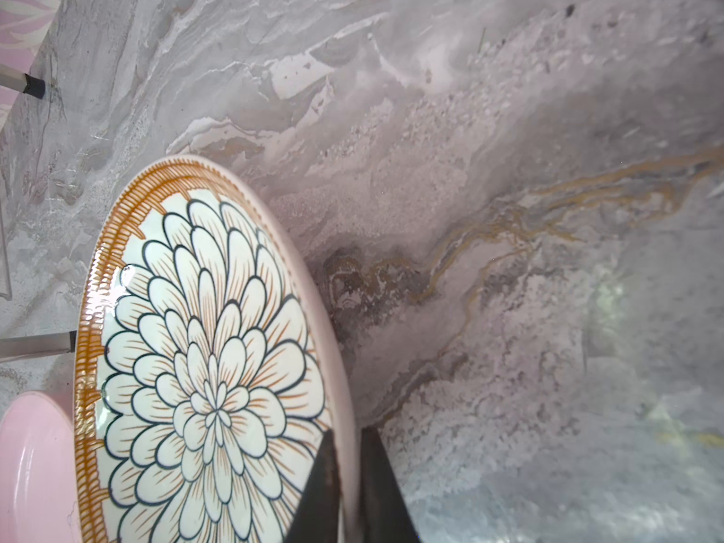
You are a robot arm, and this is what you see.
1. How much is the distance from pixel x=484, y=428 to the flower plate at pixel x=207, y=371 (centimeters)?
13.4 centimeters
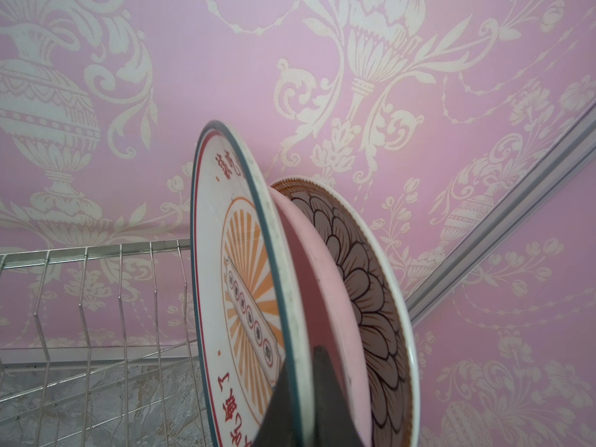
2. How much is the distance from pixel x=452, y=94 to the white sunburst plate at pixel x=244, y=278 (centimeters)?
29.6 centimeters
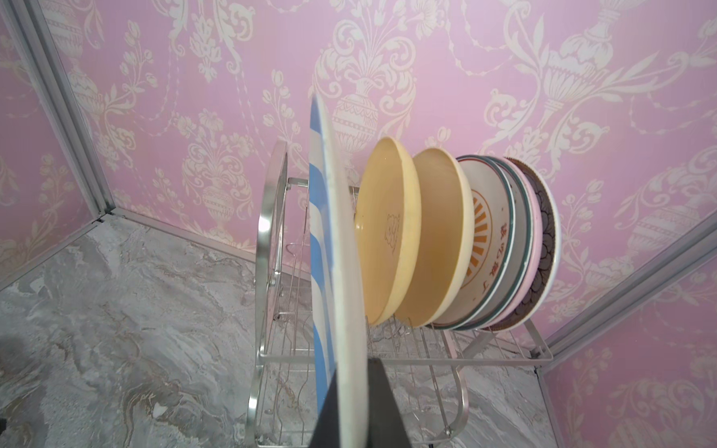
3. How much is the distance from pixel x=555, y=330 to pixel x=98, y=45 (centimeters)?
111.5 centimeters
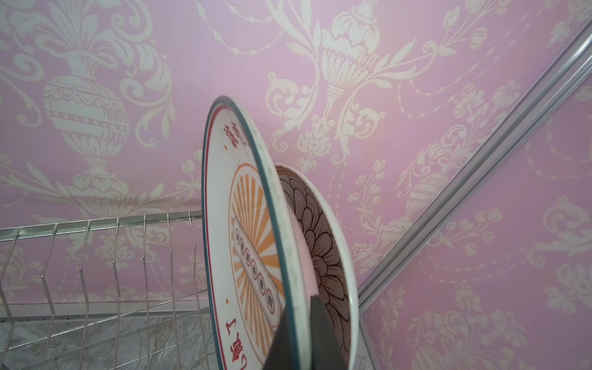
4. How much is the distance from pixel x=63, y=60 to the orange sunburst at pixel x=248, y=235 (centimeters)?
26.9 centimeters
